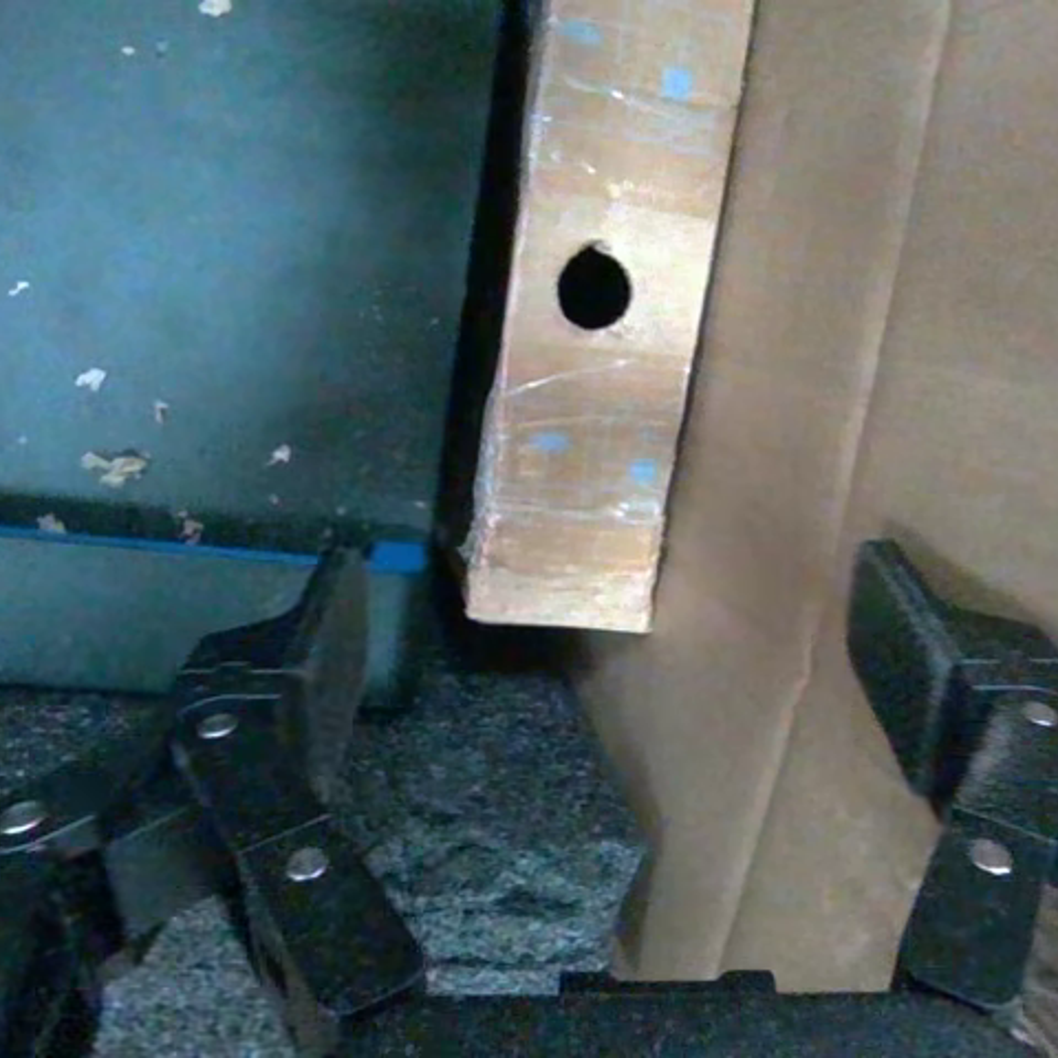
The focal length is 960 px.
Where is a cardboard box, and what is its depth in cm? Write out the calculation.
Position in the image: (616, 333)
Edge pixels: (506, 296), (702, 323)
Span in the image = √((702 - 506)² + (323 - 296)²) = 198 px
Real span ≈ 4.2 cm
Distance from the camera = focal length · real span / span in the image = 960 · 4.2 / 198 = 20.4 cm
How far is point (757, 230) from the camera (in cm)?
18.7
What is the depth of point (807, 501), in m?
0.17
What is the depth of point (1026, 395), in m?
0.13
